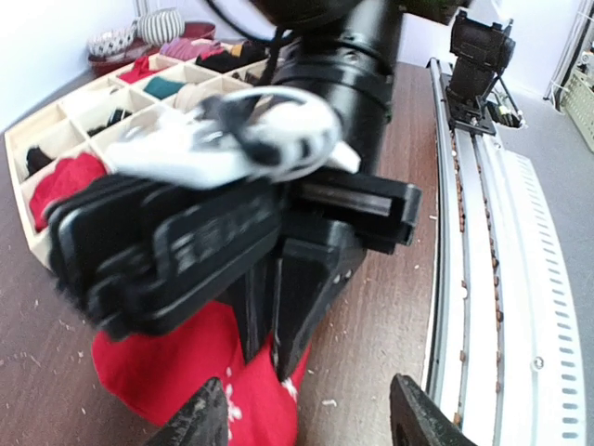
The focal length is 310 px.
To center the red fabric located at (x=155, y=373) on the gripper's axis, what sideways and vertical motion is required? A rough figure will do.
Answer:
The gripper should go 9 centimetres to the left and 5 centimetres down.
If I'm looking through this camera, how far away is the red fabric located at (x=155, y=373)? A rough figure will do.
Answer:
15 centimetres.
